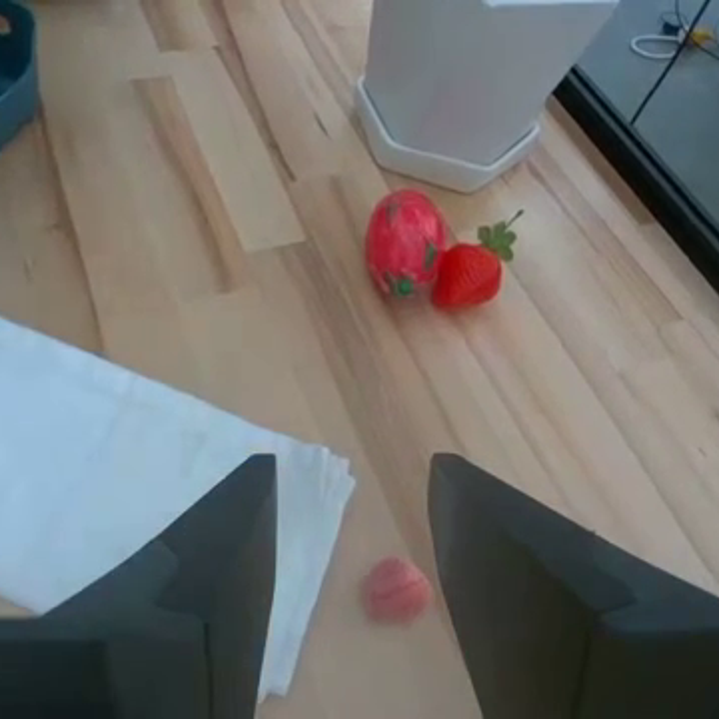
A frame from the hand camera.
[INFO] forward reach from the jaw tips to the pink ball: 0.134 m
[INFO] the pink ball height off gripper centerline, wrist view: down 0.134 m
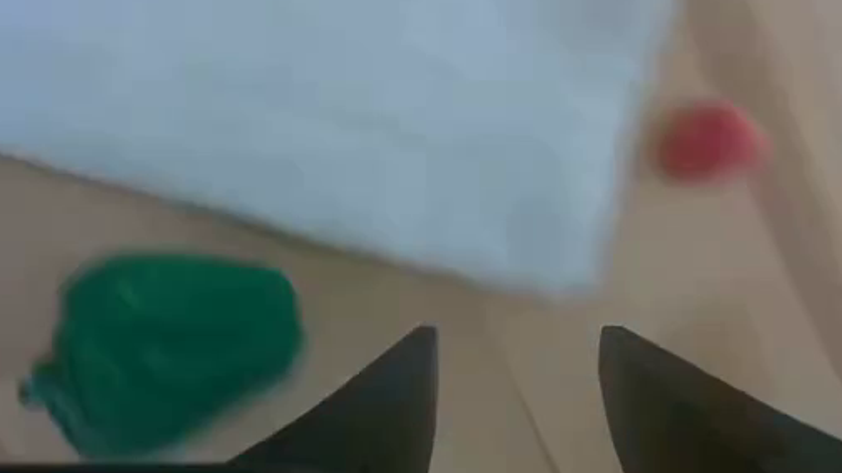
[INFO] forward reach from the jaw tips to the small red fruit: 0.082 m
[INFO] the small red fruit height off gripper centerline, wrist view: up 0.027 m
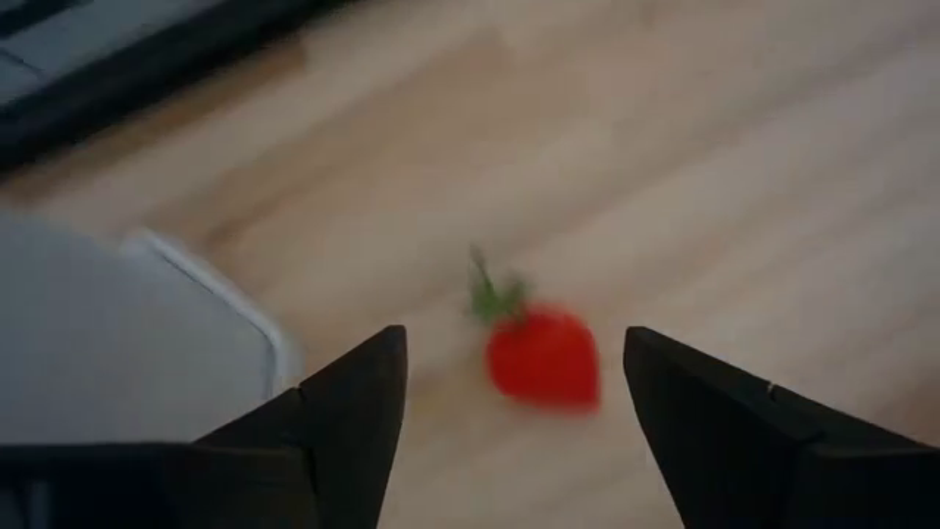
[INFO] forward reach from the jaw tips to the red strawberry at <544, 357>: 0.042 m
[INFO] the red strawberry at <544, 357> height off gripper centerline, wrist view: down 0.026 m
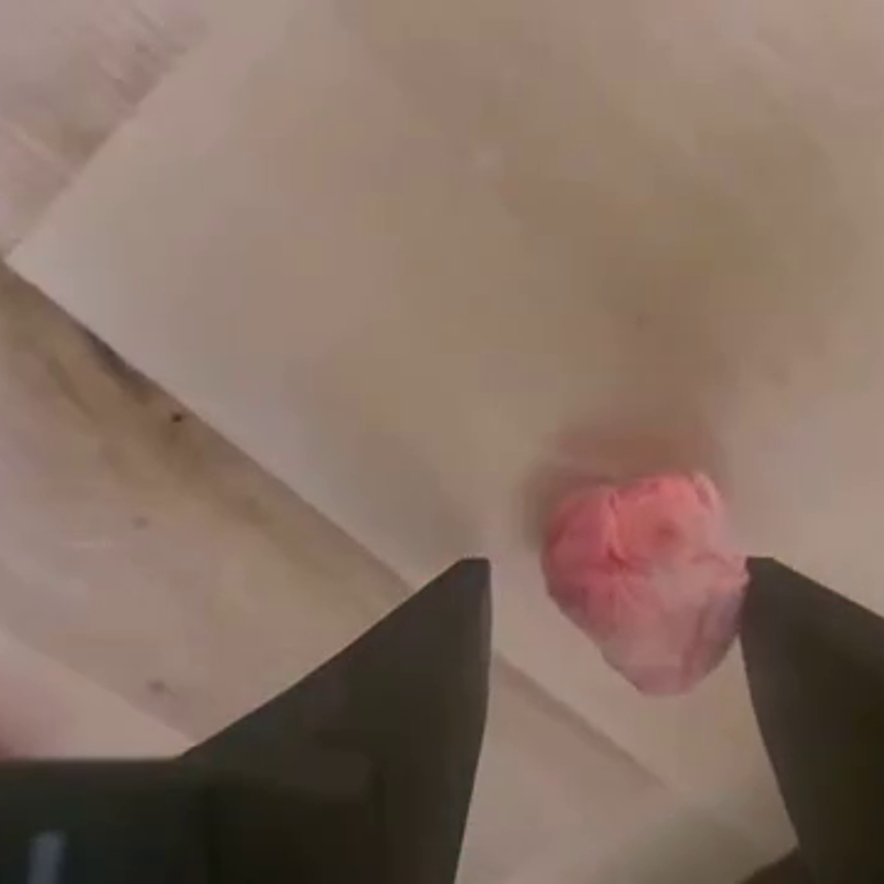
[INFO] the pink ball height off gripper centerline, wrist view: down 0.002 m
